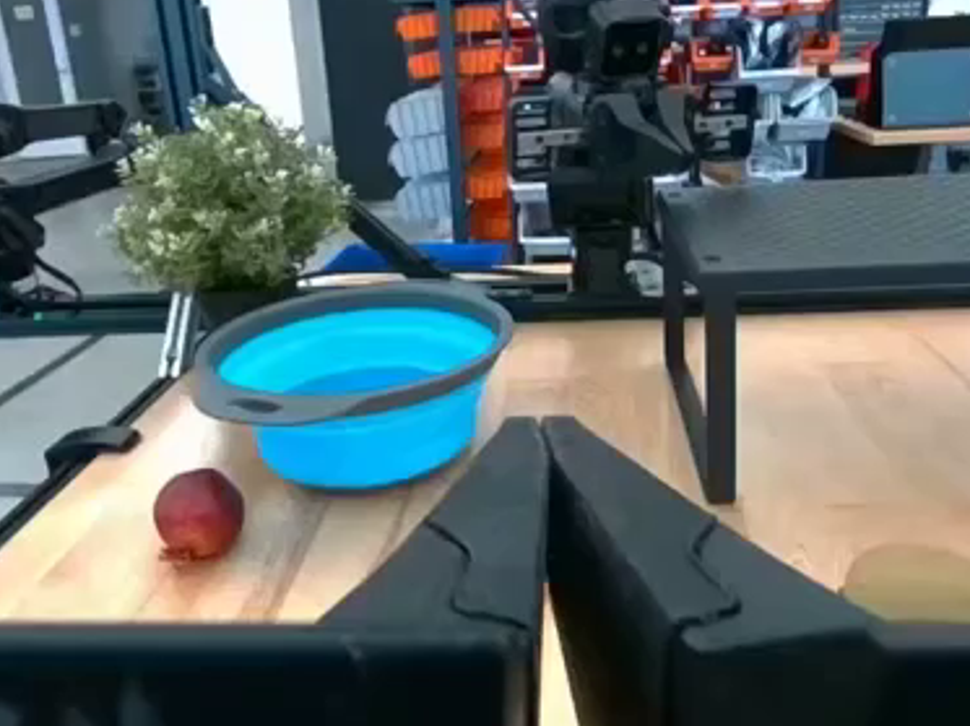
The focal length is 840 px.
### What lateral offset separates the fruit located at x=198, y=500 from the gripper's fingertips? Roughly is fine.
Left: 15 centimetres

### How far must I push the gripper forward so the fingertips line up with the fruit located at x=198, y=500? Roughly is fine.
28 centimetres

